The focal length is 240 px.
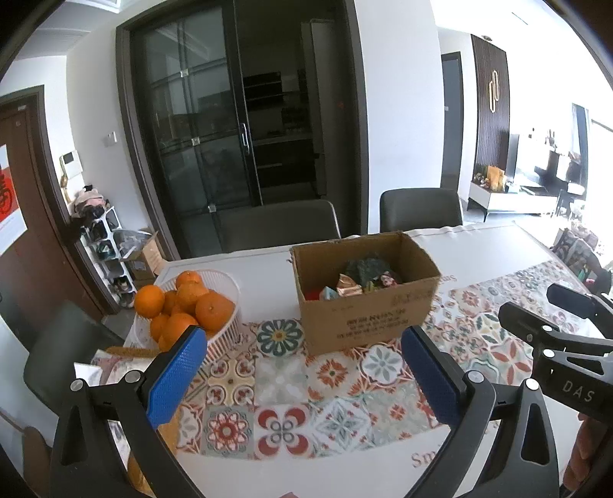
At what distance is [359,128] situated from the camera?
4.172 ft

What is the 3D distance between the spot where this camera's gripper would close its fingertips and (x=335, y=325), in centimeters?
24.6

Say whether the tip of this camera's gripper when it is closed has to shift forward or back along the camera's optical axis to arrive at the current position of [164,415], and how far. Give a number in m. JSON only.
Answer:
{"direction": "back", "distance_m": 0.069}

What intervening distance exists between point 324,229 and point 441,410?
2.265 feet

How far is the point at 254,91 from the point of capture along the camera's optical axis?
104.87 inches

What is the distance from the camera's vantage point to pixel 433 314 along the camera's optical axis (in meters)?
0.454

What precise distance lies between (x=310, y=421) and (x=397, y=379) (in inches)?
6.55

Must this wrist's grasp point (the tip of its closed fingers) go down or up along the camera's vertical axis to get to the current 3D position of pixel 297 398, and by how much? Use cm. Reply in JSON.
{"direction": "down", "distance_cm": 19.7}

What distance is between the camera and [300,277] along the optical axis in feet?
1.575

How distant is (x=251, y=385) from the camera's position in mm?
372

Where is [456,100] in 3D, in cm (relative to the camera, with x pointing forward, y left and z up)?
(214.1, -209.2, 219.2)

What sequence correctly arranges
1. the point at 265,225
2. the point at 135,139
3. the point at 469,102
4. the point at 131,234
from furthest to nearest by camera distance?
the point at 469,102 > the point at 131,234 > the point at 135,139 > the point at 265,225

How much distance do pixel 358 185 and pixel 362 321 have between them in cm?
136.5

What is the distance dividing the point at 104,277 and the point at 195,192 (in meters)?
1.083

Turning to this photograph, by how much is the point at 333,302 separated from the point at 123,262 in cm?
179.0

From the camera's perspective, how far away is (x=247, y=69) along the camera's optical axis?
2429 millimetres

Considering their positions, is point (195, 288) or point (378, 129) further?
point (378, 129)

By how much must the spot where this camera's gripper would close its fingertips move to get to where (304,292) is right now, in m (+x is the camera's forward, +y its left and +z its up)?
(0.373, -0.002, -0.034)

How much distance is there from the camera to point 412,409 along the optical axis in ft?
0.984

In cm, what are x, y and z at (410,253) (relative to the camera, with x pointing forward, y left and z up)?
(43.5, -21.2, 1.4)

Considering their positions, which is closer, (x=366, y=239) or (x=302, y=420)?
(x=302, y=420)

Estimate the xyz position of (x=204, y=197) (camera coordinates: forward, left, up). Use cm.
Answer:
(154.1, 71.1, 45.4)

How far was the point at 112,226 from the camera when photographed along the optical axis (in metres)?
1.316

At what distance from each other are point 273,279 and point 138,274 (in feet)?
4.888

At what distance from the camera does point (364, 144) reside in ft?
4.338

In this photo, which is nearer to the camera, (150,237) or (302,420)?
(302,420)

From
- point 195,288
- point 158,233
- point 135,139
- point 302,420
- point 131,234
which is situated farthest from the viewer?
point 158,233
